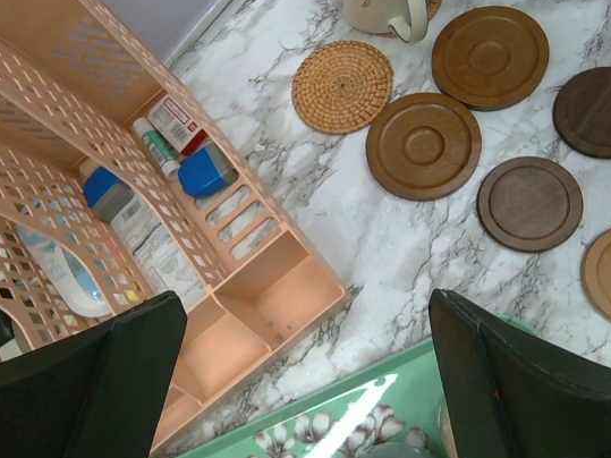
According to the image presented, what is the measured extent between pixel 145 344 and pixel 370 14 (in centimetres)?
40.7

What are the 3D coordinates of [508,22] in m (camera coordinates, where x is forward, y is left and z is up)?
(0.434, -0.201, 0.204)

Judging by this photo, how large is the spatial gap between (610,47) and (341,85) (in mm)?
259

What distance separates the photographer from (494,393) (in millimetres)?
91

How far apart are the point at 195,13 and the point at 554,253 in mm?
480

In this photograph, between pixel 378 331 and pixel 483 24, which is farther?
pixel 483 24

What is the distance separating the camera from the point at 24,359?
90mm

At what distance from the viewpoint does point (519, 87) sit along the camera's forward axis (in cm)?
41.6

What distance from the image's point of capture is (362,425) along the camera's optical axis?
38.4 centimetres

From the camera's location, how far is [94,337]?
10.1 centimetres

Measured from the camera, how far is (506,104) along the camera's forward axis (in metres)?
0.417

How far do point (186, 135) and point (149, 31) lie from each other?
14.0 cm

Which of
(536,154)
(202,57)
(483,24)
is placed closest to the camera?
(536,154)

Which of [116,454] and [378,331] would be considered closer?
[116,454]

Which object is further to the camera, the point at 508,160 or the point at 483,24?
the point at 483,24

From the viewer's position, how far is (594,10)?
0.422m

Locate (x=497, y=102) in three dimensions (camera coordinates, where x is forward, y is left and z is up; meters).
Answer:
(0.417, -0.183, 0.120)

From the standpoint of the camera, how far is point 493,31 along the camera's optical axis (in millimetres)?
436

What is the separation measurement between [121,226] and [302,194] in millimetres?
202

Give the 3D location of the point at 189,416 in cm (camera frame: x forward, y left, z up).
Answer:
(41.7, 10.9, -17.7)

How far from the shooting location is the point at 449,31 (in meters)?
0.446

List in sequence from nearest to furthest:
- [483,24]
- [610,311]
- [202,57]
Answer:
[610,311] → [483,24] → [202,57]

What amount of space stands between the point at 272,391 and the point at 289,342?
0.062 metres
